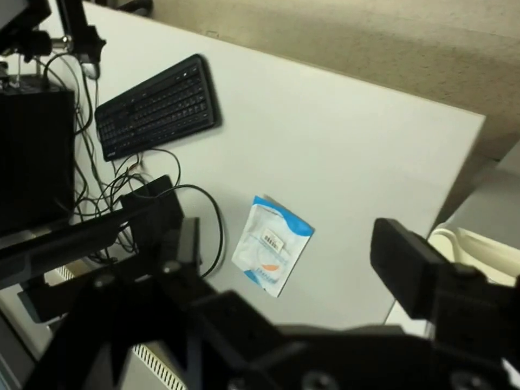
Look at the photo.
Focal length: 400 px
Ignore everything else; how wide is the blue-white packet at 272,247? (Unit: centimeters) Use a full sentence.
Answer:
The width of the blue-white packet at 272,247 is 13cm.
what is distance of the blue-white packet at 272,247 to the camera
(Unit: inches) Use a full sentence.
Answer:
The blue-white packet at 272,247 lies at roughly 32in from the camera.
